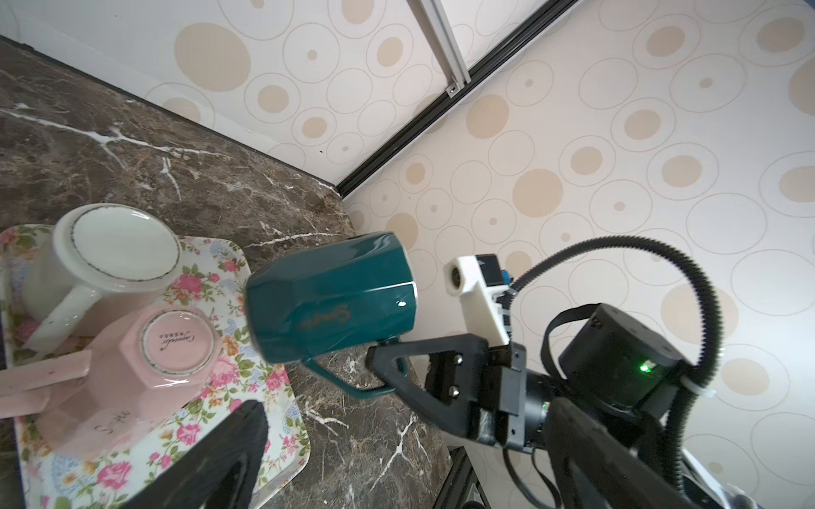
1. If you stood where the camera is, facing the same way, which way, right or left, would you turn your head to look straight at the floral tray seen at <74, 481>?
Left.
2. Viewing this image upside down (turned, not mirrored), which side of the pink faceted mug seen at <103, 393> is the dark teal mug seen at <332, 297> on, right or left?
Left.
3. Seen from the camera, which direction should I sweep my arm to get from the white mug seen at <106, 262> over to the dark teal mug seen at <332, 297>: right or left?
Right.
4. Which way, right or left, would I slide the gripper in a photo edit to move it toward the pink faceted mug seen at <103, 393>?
Left.
